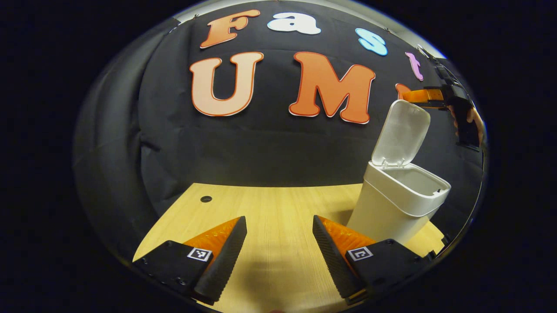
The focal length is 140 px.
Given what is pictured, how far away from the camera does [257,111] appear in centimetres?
46.2

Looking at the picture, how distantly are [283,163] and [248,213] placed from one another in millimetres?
263

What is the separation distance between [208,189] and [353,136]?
69.8 cm

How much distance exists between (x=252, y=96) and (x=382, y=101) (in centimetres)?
57.5

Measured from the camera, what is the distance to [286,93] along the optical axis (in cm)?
44.0

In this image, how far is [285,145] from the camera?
528 millimetres

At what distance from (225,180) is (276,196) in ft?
0.797

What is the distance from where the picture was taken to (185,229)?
334mm

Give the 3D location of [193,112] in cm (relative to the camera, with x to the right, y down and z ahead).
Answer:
(-32.7, -20.6, 44.3)

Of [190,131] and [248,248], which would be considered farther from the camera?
[190,131]

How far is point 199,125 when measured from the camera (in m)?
0.468

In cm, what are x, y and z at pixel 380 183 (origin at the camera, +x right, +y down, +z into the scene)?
(21.5, 5.7, 23.2)

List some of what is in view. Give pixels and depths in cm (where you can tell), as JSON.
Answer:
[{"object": "table", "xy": [270, 208], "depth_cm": 49.9}, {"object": "open white plastic bin", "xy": [398, 204]}]

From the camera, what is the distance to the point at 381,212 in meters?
0.209

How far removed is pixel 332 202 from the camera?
0.528m

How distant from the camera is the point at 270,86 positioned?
42.4 centimetres

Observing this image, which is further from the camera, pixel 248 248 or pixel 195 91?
pixel 195 91
